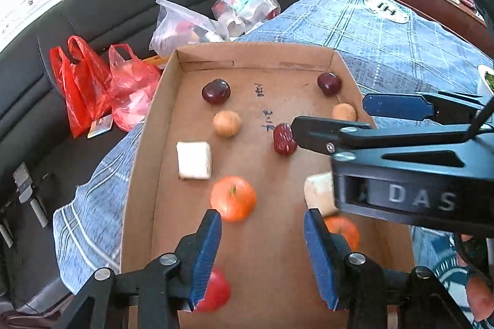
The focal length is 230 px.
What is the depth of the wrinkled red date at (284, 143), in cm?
20.8
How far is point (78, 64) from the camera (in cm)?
56.6
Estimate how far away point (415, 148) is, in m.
0.061
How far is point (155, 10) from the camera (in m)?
0.752
